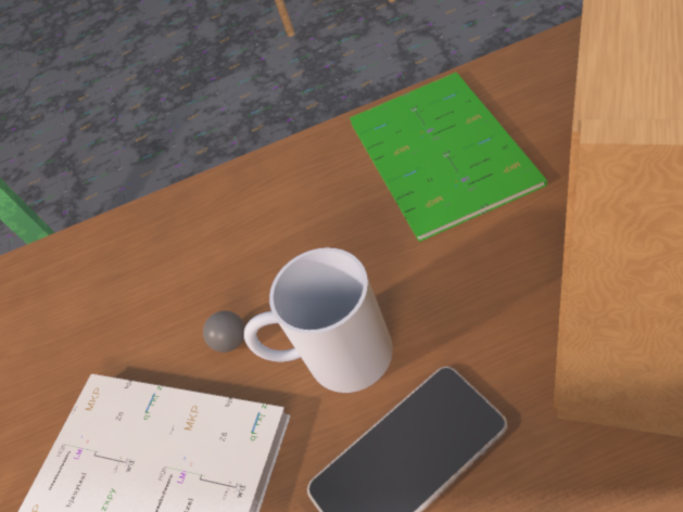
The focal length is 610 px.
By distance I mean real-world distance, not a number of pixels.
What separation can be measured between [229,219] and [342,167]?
14.2 cm

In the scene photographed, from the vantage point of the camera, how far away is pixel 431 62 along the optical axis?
6.300 feet

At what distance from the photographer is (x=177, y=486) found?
0.508m

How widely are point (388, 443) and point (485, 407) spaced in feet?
0.277

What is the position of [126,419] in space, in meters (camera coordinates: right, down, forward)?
(-0.193, 0.147, 0.558)

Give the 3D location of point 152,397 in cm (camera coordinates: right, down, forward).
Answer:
(-17.2, 12.9, 56.5)

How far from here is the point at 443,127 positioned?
0.693 m

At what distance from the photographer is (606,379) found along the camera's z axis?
40.6 centimetres

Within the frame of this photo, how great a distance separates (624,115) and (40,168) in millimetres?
2169

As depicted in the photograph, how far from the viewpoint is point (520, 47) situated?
2.484 feet

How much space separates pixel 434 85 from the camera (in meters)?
0.740

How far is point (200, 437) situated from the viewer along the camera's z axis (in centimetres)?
52.9

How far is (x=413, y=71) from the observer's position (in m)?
1.917

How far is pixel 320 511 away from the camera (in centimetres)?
47.7

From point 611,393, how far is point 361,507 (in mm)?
205

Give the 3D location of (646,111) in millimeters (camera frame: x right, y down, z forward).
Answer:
(126, -60, 250)
